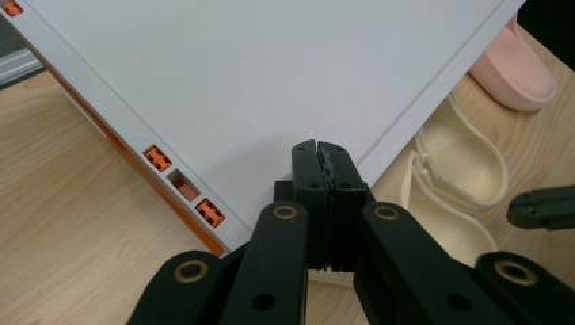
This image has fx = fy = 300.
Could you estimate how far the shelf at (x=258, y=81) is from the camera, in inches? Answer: ~4.8 inches.
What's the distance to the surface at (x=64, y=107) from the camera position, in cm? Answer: ~27.4 centimetres.
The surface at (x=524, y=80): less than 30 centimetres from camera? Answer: No.
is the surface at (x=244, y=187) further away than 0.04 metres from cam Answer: Yes.
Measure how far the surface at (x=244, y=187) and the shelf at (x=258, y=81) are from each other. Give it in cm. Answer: ~4.9 centimetres.
